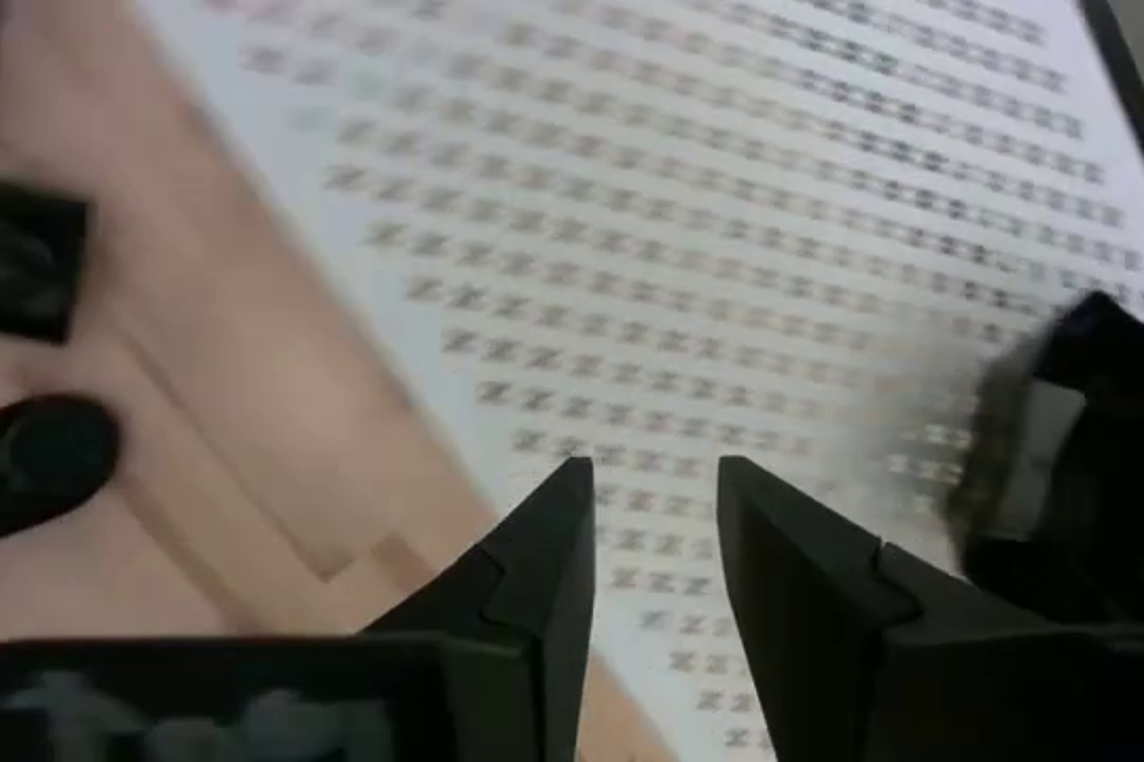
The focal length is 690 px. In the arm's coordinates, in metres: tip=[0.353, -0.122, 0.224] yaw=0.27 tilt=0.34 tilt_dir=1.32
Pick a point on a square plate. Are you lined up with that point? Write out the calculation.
Square plate: pixel (1130, 458)
Where the gripper would land: (596, 427)
Error right in the picture ≈ 0.157 m
Error up in the picture ≈ -0.011 m
Picture right, in the arm's axes = (cos(yaw), sin(yaw)) = (cos(0.27), sin(0.27)) = (0.964, 0.267)
Picture up, in the arm's axes = (-sin(yaw), cos(yaw)) = (-0.267, 0.964)
Move = error right * picture right + error up * picture up = 0.157 * (0.964, 0.267) + (-0.011) * (-0.267, 0.964) = (0.154, 0.031) m
Goal = tip + move = (0.353, -0.122) + (0.154, 0.031) = (0.507, -0.091) m
Distance to move = sqrt(0.154^2 + 0.031^2) = 0.157 m
Lined up (within 0.02 m)? 0.157 >= 0.02, so no
